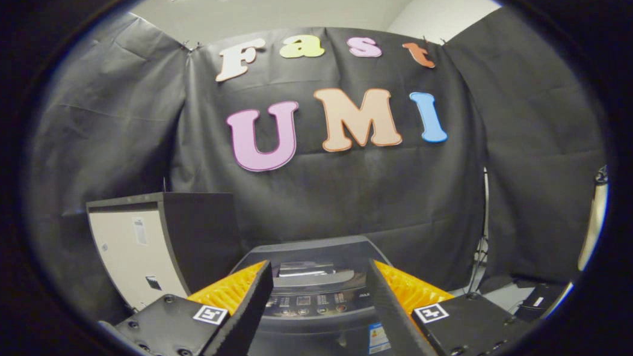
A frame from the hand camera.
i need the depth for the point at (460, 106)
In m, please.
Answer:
0.747
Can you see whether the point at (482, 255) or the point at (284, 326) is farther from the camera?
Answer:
point at (482, 255)
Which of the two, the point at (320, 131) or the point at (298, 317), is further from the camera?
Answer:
point at (320, 131)
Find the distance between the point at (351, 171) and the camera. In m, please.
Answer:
0.727
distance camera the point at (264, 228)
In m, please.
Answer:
0.741
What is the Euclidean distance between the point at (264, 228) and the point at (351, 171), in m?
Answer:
0.426
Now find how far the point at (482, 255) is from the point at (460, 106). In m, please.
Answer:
0.935
